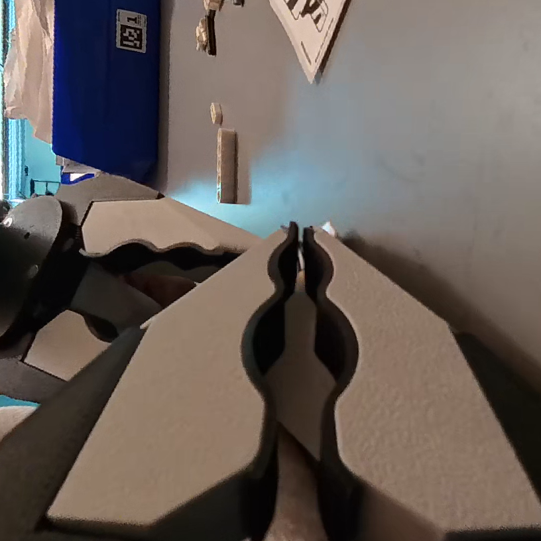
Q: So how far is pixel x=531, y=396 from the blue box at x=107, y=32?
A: Approximately 0.584 m
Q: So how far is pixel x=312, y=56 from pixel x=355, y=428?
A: Approximately 0.143 m
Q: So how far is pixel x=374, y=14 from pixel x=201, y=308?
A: Approximately 0.100 m
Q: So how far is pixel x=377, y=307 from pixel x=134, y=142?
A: Approximately 0.519 m
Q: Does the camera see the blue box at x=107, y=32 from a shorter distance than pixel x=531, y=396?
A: No
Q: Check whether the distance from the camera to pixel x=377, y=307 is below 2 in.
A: No
